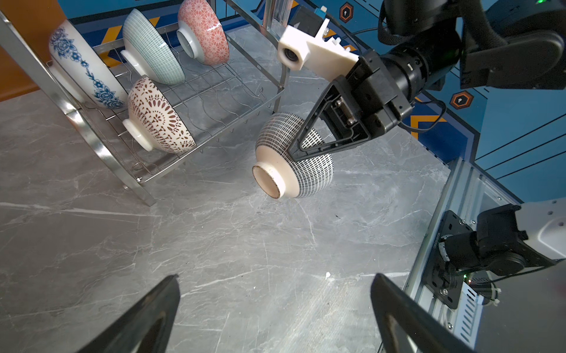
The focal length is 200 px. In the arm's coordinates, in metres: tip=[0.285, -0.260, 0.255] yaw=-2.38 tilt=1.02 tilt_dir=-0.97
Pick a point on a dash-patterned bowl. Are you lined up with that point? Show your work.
Dash-patterned bowl: pixel (309, 180)
Where the gripper would land, going straight down: (237, 293)
Gap right in the image ≈ 0.059 m
Gap up in the image ≈ 0.103 m
Image right, in the arm's axes = (cos(yaw), sin(yaw)) = (cos(-2.38), sin(-2.38)) = (-0.724, -0.690)
Image up, in the arm's axes = (-sin(yaw), cos(yaw)) = (0.690, -0.724)
Move = gap right · image right + gap up · image up = 0.059 · (-0.724, -0.690) + 0.103 · (0.690, -0.724) = (0.028, -0.115) m
Target = tip + move = (0.285, -0.260) + (0.028, -0.115) = (0.313, -0.375) m
Length of the move = √(0.028² + (-0.115)²) = 0.118 m
Lined up (within 0.02 m)? 0.118 ≥ 0.02, so no
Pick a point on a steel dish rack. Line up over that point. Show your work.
Steel dish rack: pixel (92, 135)
Where the gripper would land, going straight down: (237, 293)
Gap right in the image ≈ -0.177 m
Gap up in the image ≈ 0.137 m
Image right, in the arm's axes = (cos(yaw), sin(yaw)) = (cos(-2.38), sin(-2.38)) = (-0.724, -0.690)
Image up, in the arm's axes = (-sin(yaw), cos(yaw)) = (0.690, -0.724)
Move = gap right · image right + gap up · image up = -0.177 · (-0.724, -0.690) + 0.137 · (0.690, -0.724) = (0.223, 0.023) m
Target = tip + move = (0.285, -0.260) + (0.223, 0.023) = (0.508, -0.237) m
Length of the move = √(0.223² + 0.023²) = 0.224 m
Lined up before the move (within 0.02 m)? 0.224 ≥ 0.02, so no
